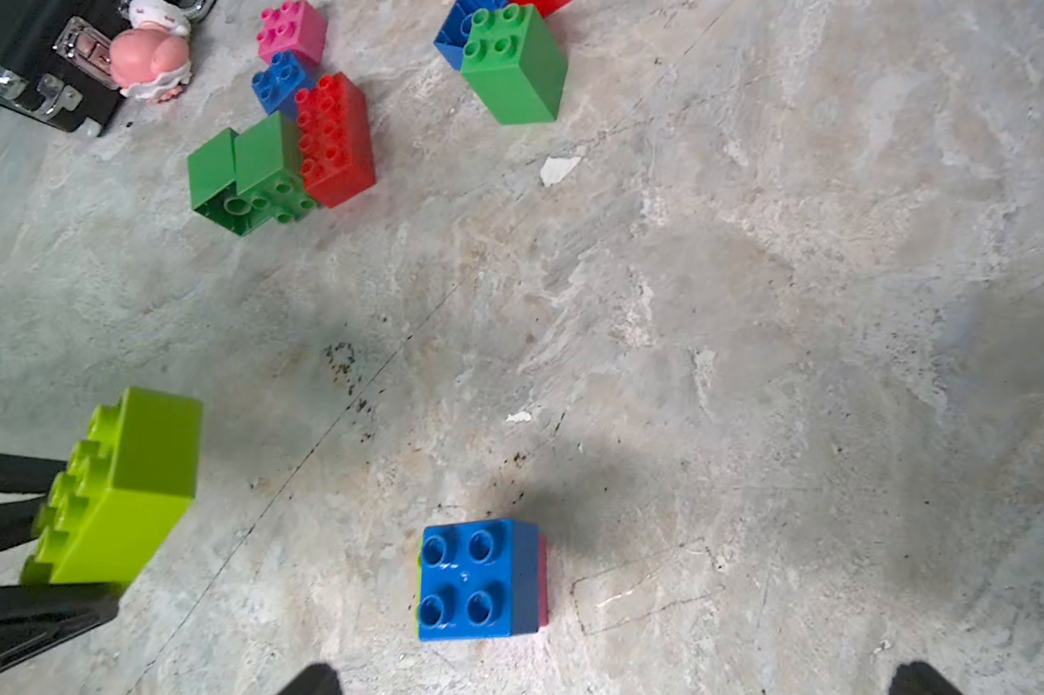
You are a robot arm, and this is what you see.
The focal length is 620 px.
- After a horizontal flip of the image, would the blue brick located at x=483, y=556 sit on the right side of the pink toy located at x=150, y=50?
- no
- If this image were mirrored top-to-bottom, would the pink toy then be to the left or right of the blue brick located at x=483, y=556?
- left
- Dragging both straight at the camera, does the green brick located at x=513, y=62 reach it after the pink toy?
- no
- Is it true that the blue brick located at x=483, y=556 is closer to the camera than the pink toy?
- yes
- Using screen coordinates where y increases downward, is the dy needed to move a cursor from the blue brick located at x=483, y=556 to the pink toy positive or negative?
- negative
